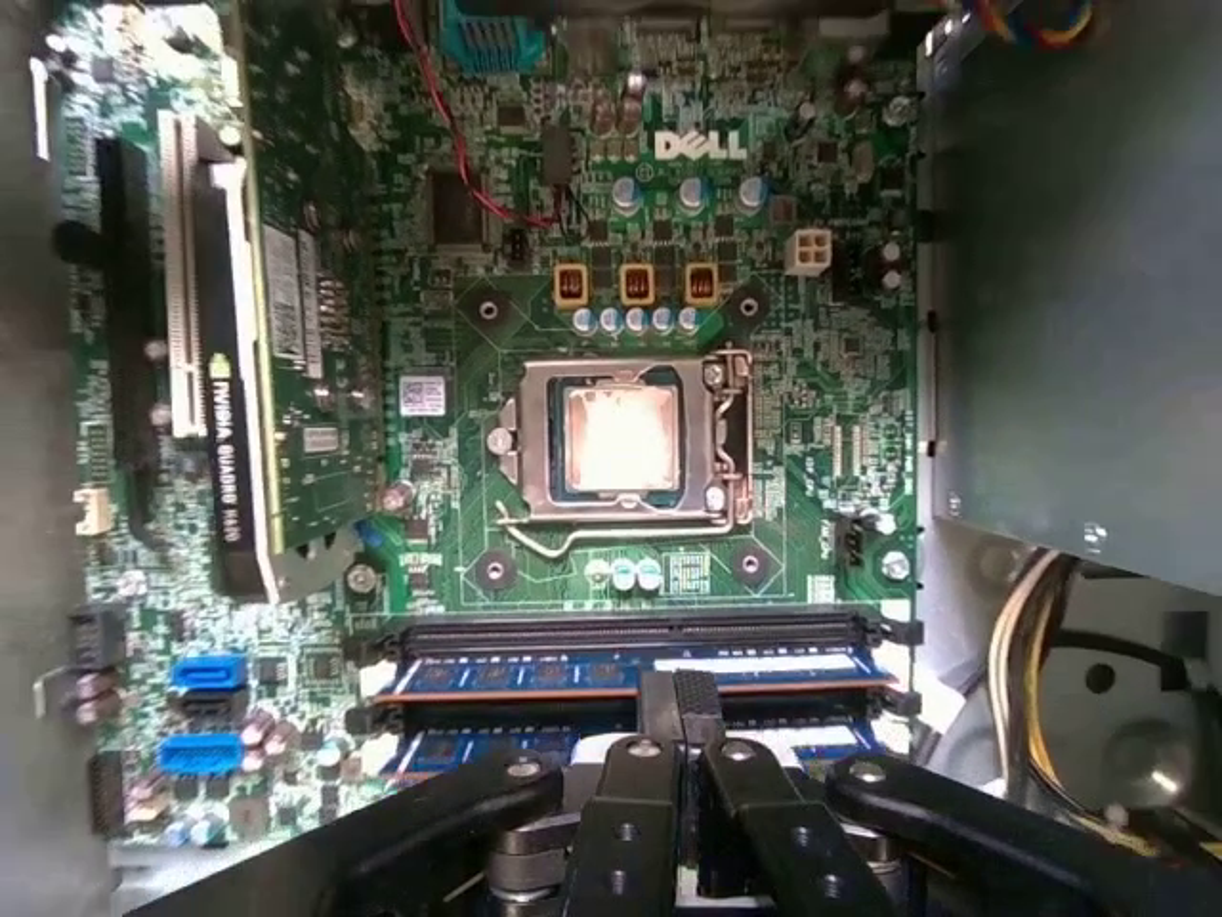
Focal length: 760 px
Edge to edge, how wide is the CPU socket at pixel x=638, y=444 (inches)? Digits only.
2.0
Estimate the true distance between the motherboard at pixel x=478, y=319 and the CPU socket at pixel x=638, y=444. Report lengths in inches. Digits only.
2.3
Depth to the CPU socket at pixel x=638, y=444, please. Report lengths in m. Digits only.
0.215
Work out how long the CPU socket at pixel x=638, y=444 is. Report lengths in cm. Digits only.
7.2
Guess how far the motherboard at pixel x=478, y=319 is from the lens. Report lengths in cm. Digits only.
21.6
